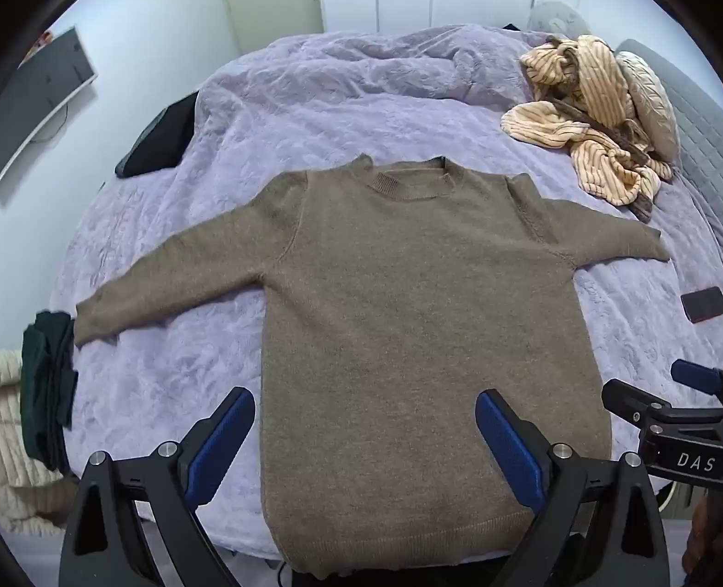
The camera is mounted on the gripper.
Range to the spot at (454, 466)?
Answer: 8.7 inches, roughly.
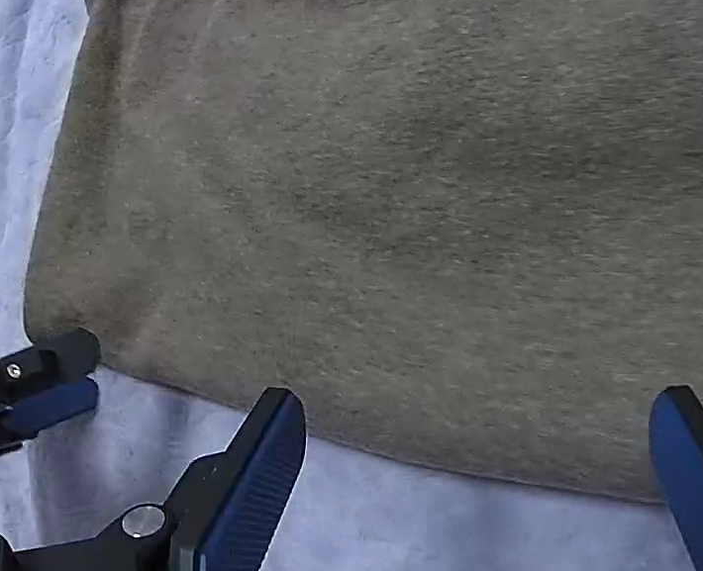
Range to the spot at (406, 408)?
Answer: 7.8 inches, roughly.
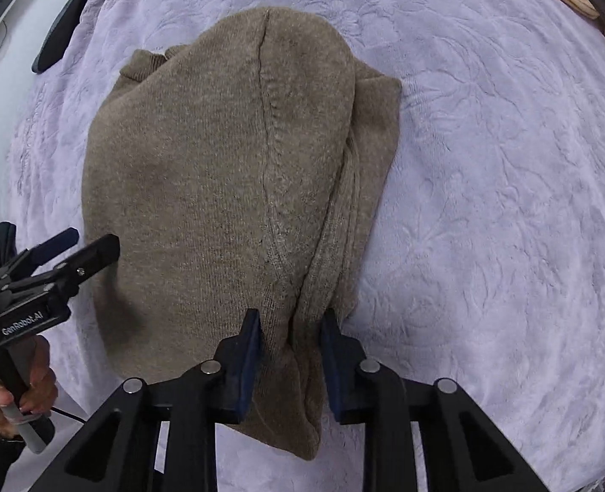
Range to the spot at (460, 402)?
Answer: 2.2 inches, roughly.
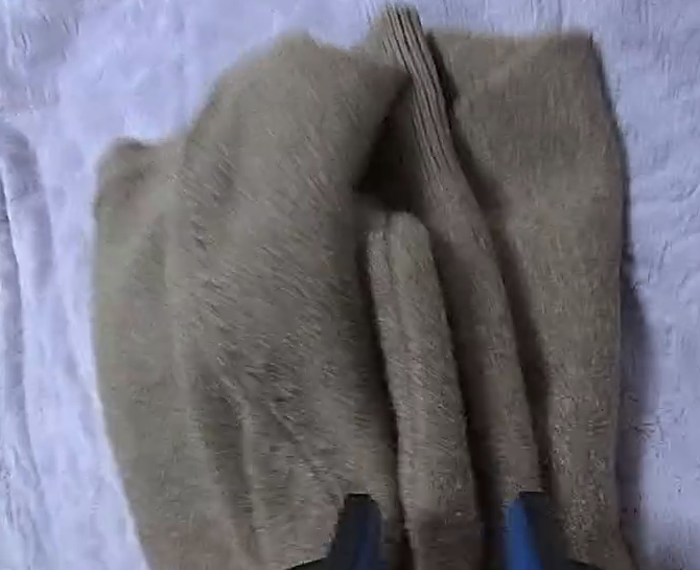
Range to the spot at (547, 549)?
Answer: 3.6 inches, roughly.
